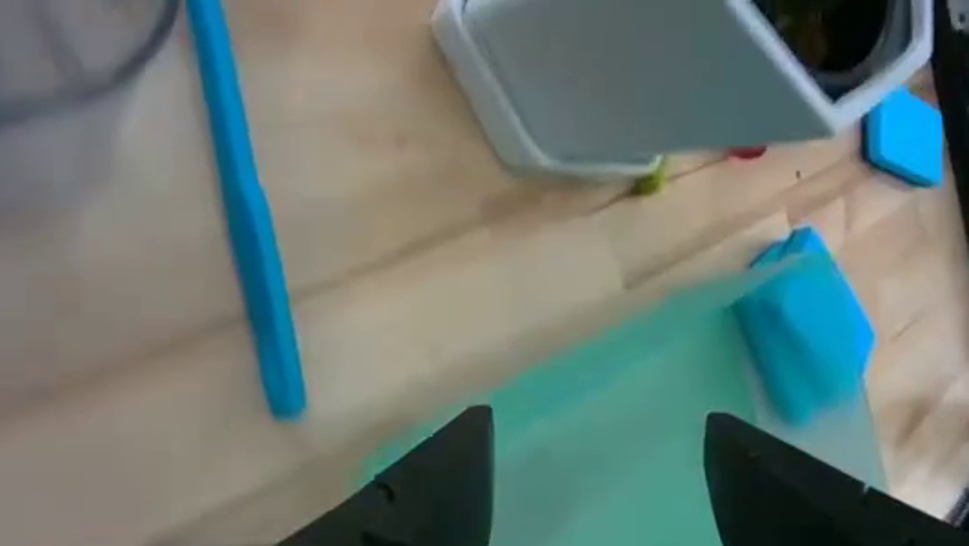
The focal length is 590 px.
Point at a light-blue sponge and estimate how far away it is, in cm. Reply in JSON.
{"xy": [806, 324], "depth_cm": 34.5}
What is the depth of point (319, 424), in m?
0.213
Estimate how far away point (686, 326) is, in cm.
32.6
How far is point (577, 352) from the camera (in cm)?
28.2
